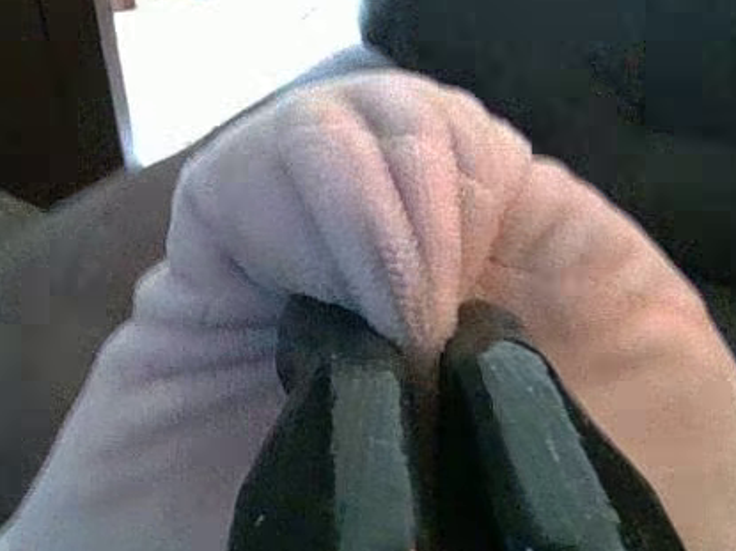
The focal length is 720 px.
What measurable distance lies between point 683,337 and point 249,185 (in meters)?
0.078

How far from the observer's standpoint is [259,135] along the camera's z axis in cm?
9.6

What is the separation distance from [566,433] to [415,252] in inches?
1.10

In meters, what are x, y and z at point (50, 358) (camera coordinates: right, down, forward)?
(-0.169, 0.044, 0.370)

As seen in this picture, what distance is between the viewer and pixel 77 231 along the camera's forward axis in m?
0.444

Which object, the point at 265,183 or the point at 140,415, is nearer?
the point at 265,183

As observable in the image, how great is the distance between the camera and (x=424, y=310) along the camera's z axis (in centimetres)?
8.2

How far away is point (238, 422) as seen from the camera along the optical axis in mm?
116

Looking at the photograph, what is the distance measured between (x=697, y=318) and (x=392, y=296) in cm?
7.6

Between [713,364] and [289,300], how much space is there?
77 millimetres

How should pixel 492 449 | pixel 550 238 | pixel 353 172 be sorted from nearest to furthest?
pixel 492 449, pixel 353 172, pixel 550 238

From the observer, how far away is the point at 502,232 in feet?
0.353

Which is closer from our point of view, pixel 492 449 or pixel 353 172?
pixel 492 449

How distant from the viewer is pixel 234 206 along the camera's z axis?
0.099 metres

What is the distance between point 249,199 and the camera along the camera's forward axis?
0.319 ft

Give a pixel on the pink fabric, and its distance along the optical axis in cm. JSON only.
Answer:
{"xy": [360, 199], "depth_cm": 8.6}

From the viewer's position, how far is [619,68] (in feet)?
2.127

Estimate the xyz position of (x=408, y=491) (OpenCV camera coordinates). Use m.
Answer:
(0.003, 0.018, 0.060)
